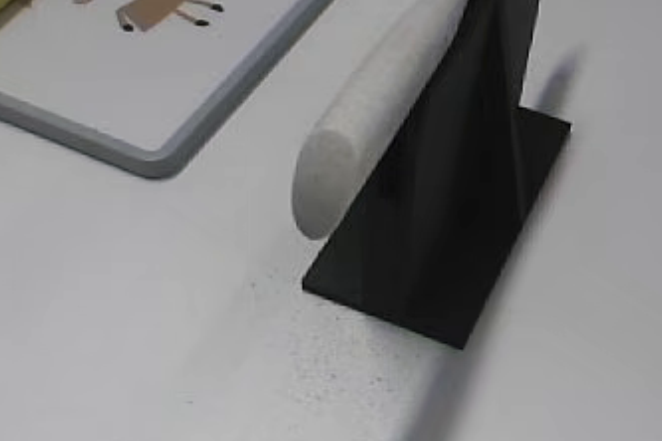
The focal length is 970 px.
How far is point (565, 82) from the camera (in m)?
0.529
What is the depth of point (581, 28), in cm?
55.6
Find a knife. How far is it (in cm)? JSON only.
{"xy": [342, 149], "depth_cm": 27.5}
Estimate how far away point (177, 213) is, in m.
0.456
